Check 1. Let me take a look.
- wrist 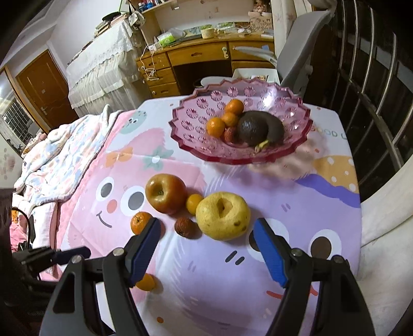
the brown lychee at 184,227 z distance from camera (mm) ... 220
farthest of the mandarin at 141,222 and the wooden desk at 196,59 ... wooden desk
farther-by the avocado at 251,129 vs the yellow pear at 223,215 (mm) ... 74
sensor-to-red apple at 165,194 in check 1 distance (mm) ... 228
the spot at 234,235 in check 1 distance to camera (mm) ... 185
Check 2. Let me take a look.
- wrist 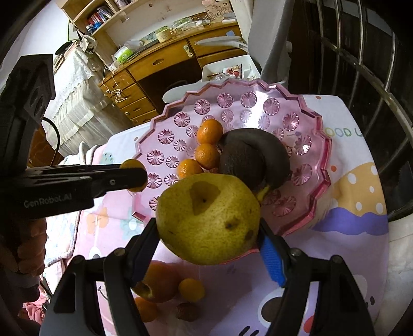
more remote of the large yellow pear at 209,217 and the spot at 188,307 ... spot at 188,307
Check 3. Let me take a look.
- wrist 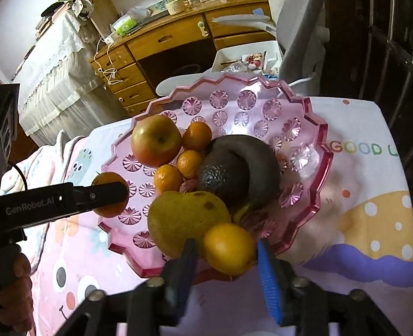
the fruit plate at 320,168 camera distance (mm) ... 151
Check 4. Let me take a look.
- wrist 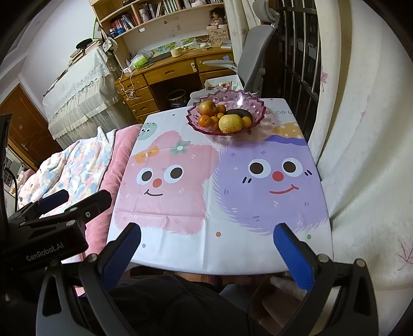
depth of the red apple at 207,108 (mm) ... 507
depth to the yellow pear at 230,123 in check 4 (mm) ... 431
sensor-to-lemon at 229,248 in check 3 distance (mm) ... 110
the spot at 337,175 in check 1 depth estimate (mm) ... 225
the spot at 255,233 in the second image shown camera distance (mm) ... 93
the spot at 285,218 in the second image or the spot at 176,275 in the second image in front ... spot at 285,218 in the second image
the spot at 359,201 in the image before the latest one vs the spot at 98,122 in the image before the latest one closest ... spot at 359,201 in the image before the latest one
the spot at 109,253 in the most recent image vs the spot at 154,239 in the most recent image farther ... spot at 154,239 in the most recent image
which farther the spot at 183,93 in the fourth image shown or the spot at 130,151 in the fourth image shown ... spot at 183,93 in the fourth image shown
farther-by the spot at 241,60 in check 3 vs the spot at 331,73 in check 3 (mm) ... 175
